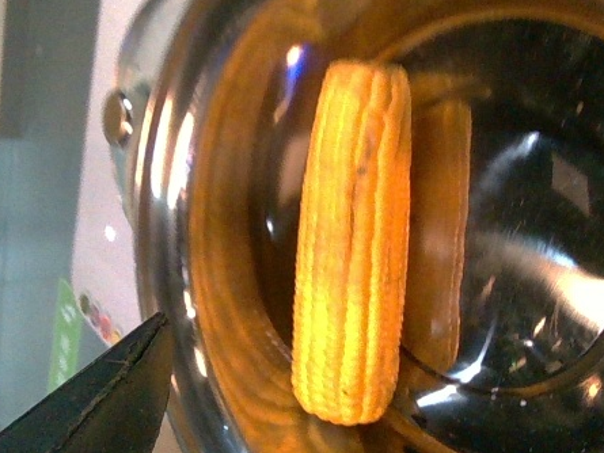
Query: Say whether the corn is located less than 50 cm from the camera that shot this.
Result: Yes
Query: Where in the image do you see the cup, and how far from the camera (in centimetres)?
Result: Not in frame
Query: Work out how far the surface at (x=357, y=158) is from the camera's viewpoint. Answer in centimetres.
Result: 21.3 cm
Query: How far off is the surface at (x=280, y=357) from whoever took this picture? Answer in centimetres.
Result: 26.0 cm
